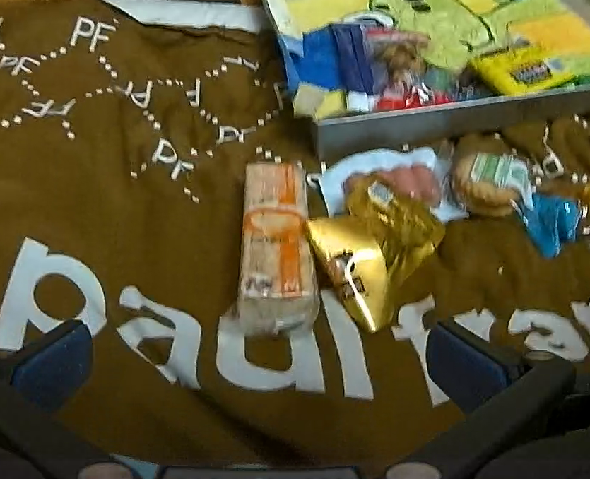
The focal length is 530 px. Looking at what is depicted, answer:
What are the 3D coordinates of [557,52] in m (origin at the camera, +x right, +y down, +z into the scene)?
(0.260, -0.176, 0.443)

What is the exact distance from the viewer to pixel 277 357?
232 millimetres

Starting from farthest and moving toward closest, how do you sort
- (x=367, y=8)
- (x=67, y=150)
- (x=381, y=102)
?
(x=367, y=8)
(x=381, y=102)
(x=67, y=150)

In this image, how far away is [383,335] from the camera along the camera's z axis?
0.840ft

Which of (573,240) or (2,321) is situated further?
(573,240)

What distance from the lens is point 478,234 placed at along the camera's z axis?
0.318 meters

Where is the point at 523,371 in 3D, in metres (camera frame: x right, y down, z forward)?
(0.045, 0.026, 0.094)

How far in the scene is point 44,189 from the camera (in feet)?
0.856

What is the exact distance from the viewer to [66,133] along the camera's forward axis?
0.306 metres

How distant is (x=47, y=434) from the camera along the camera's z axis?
6.9 cm

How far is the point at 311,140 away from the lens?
384mm

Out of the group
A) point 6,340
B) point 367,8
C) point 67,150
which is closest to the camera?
point 6,340

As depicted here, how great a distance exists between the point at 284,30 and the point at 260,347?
32.4 cm

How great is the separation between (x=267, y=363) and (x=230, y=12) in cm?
38.5

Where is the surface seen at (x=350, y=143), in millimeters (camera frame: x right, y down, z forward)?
(40, -67, 364)

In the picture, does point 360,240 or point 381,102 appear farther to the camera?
point 381,102

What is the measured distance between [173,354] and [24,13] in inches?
13.24

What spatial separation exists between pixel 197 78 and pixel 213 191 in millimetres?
137

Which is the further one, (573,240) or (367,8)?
(367,8)

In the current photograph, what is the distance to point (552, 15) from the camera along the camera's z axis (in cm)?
48.5

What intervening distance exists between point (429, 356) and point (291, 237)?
0.459ft

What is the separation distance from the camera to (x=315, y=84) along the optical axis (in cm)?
41.6

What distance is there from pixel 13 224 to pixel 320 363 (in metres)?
0.162
